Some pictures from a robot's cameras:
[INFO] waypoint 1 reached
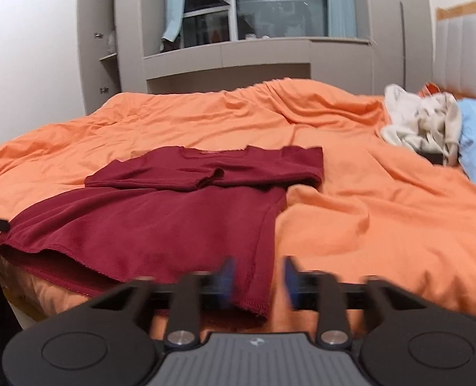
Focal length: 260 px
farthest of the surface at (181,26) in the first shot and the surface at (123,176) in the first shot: surface at (181,26) in the first shot
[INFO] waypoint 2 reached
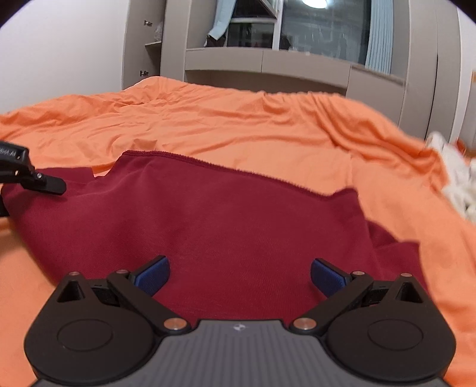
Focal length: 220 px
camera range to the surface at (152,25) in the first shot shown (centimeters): 196
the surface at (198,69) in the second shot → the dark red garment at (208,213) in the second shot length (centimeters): 188
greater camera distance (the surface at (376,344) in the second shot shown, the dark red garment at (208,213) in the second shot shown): dark red garment at (208,213) in the second shot shown
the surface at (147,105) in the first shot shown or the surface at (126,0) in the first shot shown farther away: surface at (126,0) in the first shot shown
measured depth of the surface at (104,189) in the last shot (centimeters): 26
